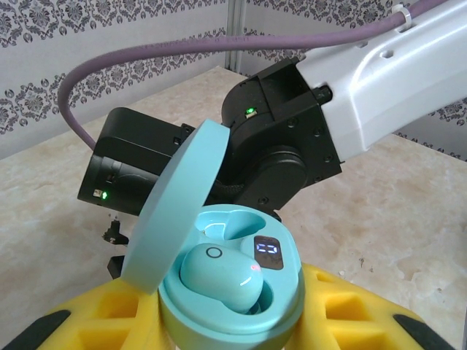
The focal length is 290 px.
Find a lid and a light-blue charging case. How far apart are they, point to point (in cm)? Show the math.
Lid: pixel (177, 197), depth ≈ 6.0 cm
Light-blue charging case: pixel (174, 224), depth ≈ 6.0 cm
Offset in the image plane ≈ 0.6 cm
Depth offset = 6.0 - 6.0 = 0.0 cm
Distance = sqrt(offset in the image plane^2 + depth offset^2) = sqrt(0.6^2 + 0.0^2) = 0.6 cm
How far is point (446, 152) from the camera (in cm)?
66.9
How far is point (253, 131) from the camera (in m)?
0.16
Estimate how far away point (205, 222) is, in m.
0.10
